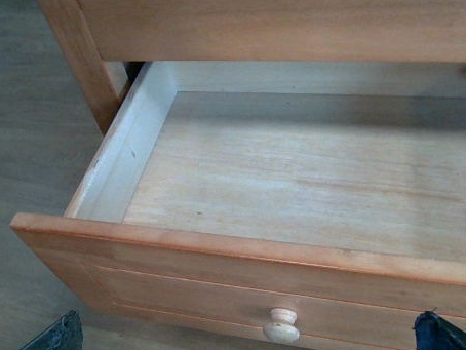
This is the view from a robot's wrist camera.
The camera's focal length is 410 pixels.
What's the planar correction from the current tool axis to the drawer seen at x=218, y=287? left: 0.001 m; down: 0.103 m
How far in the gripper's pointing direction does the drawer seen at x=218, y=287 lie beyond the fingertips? 0.145 m
